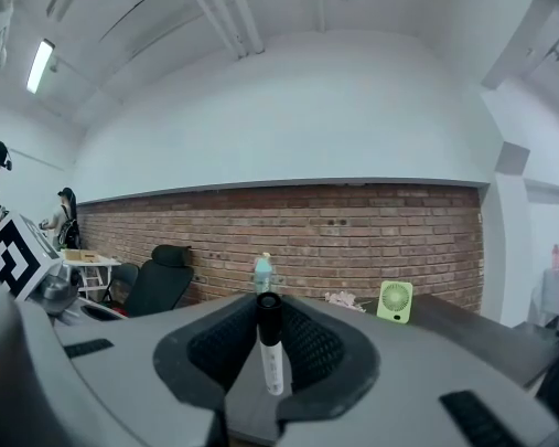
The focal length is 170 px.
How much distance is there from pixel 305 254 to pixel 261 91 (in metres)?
1.221

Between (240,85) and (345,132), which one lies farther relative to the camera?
(240,85)

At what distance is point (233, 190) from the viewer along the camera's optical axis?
1131mm

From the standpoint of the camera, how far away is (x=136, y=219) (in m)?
1.338

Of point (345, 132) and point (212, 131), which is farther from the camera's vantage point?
point (212, 131)

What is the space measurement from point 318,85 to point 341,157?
2.025ft

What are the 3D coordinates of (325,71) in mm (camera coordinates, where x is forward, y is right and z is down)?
(968, 361, -1146)

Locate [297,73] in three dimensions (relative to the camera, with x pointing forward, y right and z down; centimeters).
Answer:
(101.4, 14.5, -115.3)

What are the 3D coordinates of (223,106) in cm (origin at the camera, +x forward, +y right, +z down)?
(110.9, -44.1, -92.3)

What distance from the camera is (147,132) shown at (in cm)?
130.5

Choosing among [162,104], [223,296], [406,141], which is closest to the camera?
[406,141]

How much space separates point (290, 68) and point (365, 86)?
1.973ft

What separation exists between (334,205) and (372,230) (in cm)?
26.4

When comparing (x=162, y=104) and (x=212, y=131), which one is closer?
(x=212, y=131)

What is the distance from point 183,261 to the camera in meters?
0.975

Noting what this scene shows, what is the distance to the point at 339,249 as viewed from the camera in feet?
3.078

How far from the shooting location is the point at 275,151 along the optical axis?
3.147 ft

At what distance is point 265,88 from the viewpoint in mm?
1050

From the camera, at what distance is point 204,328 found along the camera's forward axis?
0.210ft

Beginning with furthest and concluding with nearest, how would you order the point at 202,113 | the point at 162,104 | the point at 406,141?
the point at 162,104 → the point at 202,113 → the point at 406,141

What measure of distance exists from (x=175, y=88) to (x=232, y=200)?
5.040 ft

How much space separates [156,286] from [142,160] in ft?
3.873

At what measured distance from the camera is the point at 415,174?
0.766 metres
